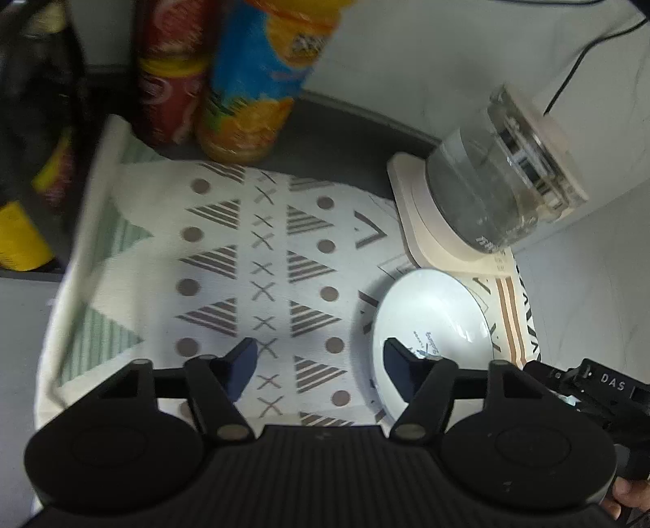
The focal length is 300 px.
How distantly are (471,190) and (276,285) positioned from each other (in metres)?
0.20

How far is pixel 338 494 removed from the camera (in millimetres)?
42

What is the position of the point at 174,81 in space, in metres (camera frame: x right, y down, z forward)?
(-0.114, -0.146, 0.177)

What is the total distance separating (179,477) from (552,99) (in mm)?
467

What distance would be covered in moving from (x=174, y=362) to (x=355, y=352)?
0.485 ft

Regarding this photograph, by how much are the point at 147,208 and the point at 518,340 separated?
1.595 feet

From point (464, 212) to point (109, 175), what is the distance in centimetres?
31.0

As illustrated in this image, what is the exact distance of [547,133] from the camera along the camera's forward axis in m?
0.20

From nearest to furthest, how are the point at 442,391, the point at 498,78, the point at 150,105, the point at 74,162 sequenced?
the point at 442,391 → the point at 74,162 → the point at 150,105 → the point at 498,78

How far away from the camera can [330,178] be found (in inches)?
11.84

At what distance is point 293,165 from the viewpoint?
0.29m

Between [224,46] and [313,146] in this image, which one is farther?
[313,146]

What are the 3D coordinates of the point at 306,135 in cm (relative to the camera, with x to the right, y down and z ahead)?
(-1.8, -14.6, 29.9)

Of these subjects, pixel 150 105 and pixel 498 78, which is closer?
pixel 150 105

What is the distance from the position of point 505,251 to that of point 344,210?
0.27m

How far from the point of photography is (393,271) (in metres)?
0.30

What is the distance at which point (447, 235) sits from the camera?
0.992 ft

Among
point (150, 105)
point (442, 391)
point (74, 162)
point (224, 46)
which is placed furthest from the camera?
point (150, 105)

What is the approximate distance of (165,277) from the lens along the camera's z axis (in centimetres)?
20.4

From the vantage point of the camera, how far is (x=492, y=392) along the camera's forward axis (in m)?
0.07

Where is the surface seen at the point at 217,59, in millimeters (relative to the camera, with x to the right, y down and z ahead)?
(-77, -156, 172)

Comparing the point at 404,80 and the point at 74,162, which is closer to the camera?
the point at 74,162

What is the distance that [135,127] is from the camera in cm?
20.5
